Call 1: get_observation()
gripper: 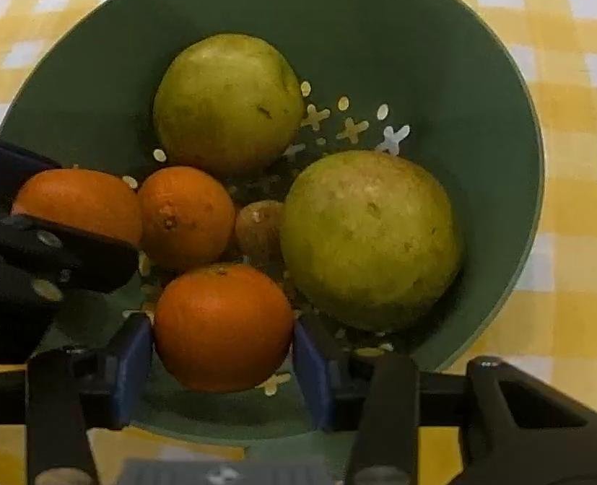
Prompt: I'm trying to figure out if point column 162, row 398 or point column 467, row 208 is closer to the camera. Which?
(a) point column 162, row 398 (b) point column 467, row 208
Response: (a) point column 162, row 398

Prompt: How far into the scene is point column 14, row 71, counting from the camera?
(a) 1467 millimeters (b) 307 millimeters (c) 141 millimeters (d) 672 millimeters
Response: (b) 307 millimeters

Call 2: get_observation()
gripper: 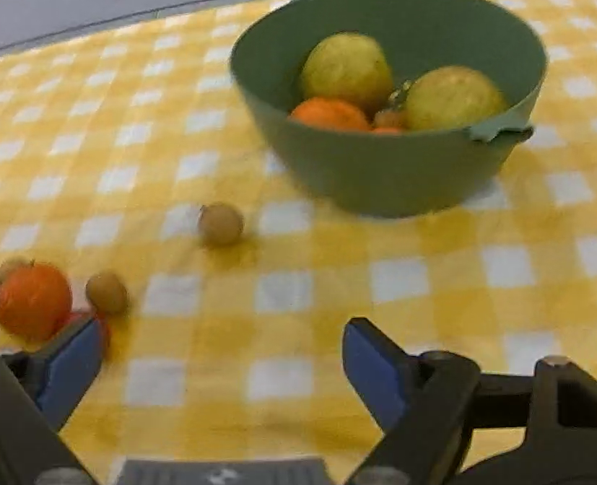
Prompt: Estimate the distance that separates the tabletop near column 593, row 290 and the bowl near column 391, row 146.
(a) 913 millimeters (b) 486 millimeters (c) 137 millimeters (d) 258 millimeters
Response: (c) 137 millimeters

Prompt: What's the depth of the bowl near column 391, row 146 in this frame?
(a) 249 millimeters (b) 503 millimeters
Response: (a) 249 millimeters

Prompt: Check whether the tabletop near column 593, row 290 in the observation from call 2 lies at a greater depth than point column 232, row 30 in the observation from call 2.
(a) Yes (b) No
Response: (b) No

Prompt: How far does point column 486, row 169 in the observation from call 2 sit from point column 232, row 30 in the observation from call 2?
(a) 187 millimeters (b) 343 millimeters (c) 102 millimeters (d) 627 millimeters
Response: (b) 343 millimeters

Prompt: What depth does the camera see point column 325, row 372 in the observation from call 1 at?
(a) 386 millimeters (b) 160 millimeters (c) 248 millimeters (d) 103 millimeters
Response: (d) 103 millimeters

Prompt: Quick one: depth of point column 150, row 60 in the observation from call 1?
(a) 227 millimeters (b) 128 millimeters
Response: (a) 227 millimeters

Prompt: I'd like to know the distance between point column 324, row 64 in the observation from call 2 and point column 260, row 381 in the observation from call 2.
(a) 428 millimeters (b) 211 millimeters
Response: (b) 211 millimeters

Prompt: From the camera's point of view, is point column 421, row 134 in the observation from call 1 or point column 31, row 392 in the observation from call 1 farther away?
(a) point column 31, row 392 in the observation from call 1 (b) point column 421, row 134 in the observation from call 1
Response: (b) point column 421, row 134 in the observation from call 1

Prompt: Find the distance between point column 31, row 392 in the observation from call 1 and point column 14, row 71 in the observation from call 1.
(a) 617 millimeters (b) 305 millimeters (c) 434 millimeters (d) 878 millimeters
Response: (b) 305 millimeters

